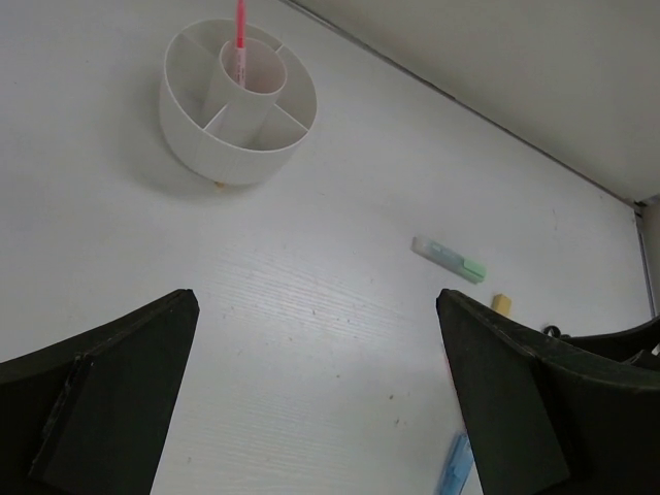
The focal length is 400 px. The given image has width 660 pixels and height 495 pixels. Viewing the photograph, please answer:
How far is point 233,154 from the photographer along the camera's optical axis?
1.204 feet

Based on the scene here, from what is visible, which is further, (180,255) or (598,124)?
(598,124)

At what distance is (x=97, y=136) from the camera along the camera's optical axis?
1.303ft

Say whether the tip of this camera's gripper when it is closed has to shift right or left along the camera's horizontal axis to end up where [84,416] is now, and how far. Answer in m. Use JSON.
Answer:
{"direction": "left", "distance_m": 0.046}

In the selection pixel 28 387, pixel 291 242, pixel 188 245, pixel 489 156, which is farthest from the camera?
pixel 489 156

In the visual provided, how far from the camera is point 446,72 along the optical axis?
2.170 ft

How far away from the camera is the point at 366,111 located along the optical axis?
1.894 ft

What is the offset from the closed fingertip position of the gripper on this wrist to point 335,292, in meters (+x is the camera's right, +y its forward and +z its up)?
(0.009, 0.316, -0.029)

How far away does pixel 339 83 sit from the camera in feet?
1.871

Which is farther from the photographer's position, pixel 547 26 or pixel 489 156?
pixel 489 156

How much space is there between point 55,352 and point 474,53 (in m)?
0.686

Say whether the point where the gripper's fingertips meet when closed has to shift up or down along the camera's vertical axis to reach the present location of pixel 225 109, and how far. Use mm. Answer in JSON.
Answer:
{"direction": "up", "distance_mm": 147}

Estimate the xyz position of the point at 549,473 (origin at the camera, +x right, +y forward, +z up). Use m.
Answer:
(0.042, 0.077, -0.042)

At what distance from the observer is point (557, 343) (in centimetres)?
9.2

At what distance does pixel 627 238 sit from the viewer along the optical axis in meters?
0.806

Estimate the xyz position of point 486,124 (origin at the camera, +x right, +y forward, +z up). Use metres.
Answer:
(0.269, 0.703, 0.226)

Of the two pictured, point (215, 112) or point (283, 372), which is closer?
point (215, 112)

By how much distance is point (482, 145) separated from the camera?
0.676 m

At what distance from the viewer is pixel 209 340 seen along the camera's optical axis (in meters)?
0.388

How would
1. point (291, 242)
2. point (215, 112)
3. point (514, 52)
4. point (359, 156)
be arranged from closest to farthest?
point (215, 112)
point (291, 242)
point (359, 156)
point (514, 52)

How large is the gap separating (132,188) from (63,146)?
2.79 inches

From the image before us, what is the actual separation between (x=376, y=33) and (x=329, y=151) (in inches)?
9.49

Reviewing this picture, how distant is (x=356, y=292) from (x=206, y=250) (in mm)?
177

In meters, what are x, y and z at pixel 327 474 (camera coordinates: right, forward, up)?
(-0.006, 0.400, -0.221)

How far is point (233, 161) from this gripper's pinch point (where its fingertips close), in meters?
0.266

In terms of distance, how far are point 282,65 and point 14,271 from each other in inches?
11.59

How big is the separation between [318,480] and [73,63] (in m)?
0.487
